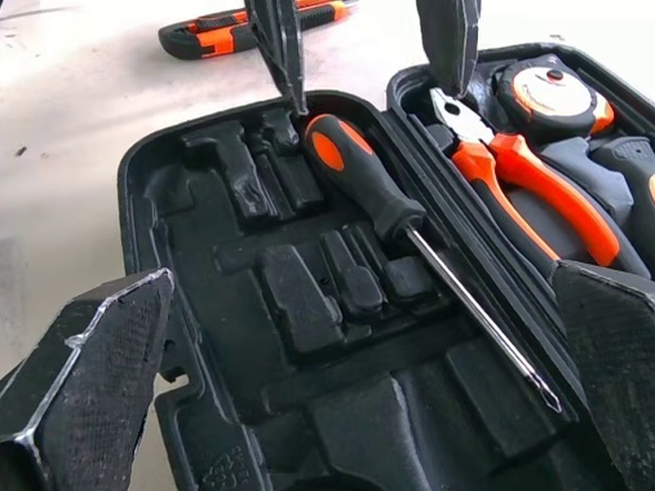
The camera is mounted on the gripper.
### Which is the closer of the two, the pliers located at 525,180 or the spot at pixel 66,335?
(A) the spot at pixel 66,335
(B) the pliers located at 525,180
A

### Which is the closer of the two, the tape measure located at 551,96 or the screwdriver located at 376,186?
(A) the tape measure
(B) the screwdriver
B

### Which is the closer of the two, the spot at pixel 162,446 or the spot at pixel 80,135?
(A) the spot at pixel 80,135
(B) the spot at pixel 162,446
B

### Which is the closer of the two, the spot at pixel 85,48 or the spot at pixel 177,437?
(A) the spot at pixel 177,437
(B) the spot at pixel 85,48
A

### How far from the camera would you say the spot at pixel 451,166 is?
(A) 18.9 in
(B) 9.7 in
B

### What's the range from the camera to the spot at pixel 256,132?
(A) 2.8 in
(B) 6.8 in
(C) 4.4 in
(D) 10.6 in
D

